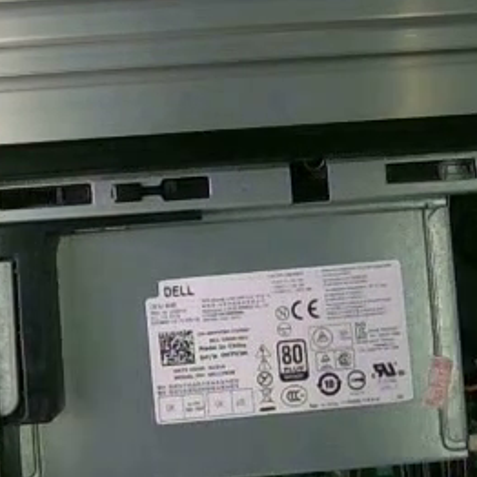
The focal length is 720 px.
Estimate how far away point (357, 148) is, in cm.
20.7
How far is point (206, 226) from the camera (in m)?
0.215
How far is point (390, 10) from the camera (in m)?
0.383
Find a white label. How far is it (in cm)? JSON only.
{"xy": [294, 339], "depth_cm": 21.5}
